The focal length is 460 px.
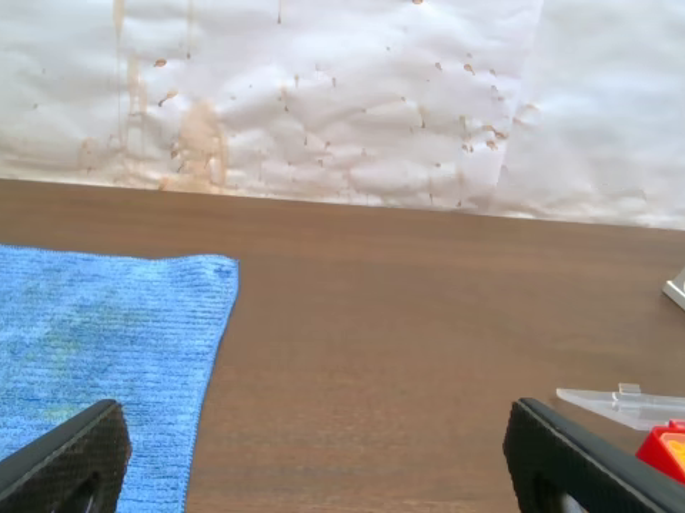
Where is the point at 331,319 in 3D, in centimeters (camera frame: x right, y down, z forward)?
(-1.0, 5.5, 40.2)

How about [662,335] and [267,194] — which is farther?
[267,194]

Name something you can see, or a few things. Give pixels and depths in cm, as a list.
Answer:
- cloth [16, 355]: 31.2 cm

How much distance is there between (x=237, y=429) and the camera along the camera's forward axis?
0.952ft

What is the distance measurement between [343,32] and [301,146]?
0.140m

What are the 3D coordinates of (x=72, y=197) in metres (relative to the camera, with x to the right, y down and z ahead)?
(-0.334, -0.073, 0.544)

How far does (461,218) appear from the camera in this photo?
622 mm

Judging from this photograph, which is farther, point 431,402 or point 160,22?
point 160,22

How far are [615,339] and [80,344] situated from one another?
0.450 metres

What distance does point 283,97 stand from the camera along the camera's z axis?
0.559 meters

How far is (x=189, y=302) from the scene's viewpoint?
38.9cm

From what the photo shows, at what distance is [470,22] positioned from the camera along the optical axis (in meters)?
0.540

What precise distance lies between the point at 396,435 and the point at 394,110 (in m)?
0.403

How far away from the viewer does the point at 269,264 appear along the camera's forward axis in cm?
46.7

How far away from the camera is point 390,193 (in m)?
0.625

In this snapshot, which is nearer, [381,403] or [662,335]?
[381,403]

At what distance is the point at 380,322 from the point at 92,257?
0.281 m

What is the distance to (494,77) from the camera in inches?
22.43
